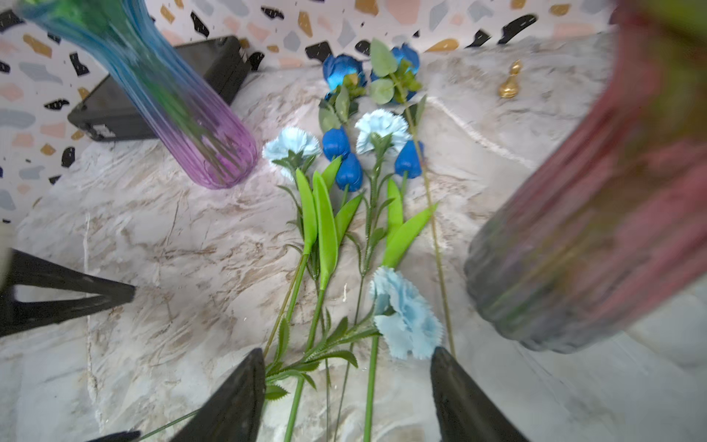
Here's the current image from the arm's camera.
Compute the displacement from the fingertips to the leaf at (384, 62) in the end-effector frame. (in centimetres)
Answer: Right: 4.5 cm; up: 11.6 cm; forward: 31.9 cm
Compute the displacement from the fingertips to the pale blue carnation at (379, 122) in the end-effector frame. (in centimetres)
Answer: Right: 3.4 cm; up: 5.4 cm; forward: 24.2 cm
